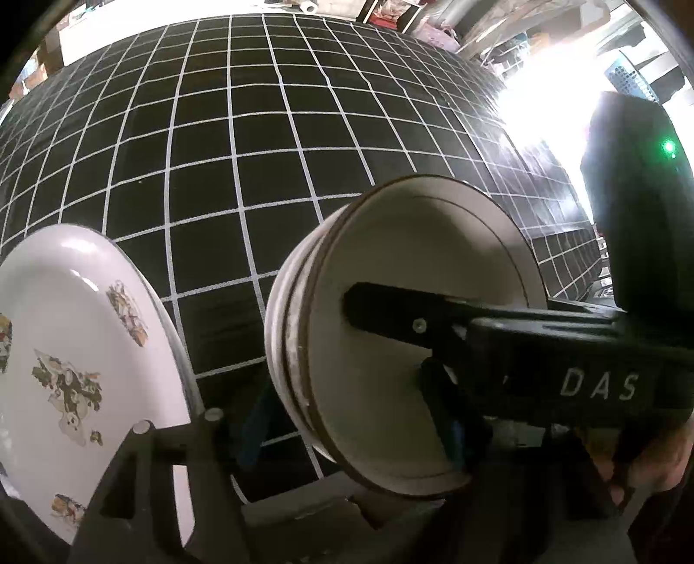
- the spot at pixel (x=492, y=285) depth: 150 mm.
- the spot at pixel (x=514, y=281) depth: 147 mm.
- the spot at pixel (x=502, y=277) depth: 149 mm.
- the spot at pixel (x=500, y=284) depth: 149 mm.
- the spot at pixel (x=500, y=454) depth: 60 mm.
- the spot at pixel (x=522, y=247) depth: 141 mm.
- depth at the spot at pixel (x=166, y=447): 62 mm.
